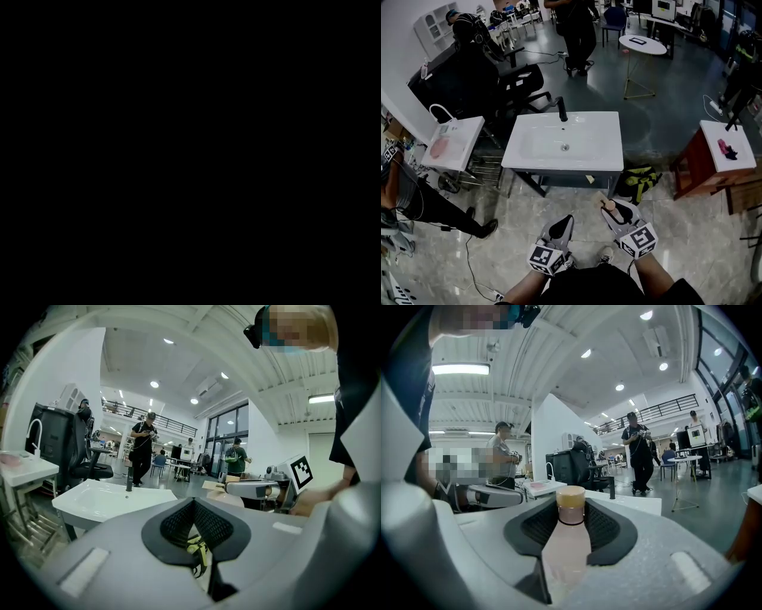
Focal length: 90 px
### I need the actual distance from the spot at (554, 407) to the spot at (538, 373), not the on-screen one. I need it in metres. A rough figure will do.
1.9 meters.

### The spot at (570, 426): less than 2 meters from camera?
No.

### How far back from the lens is the spot at (647, 422)? I need it in metres. A rough figure will do.
4.2 meters.

### Check whether the distance from the camera to the spot at (538, 373) is below 0.7 meters.
No.

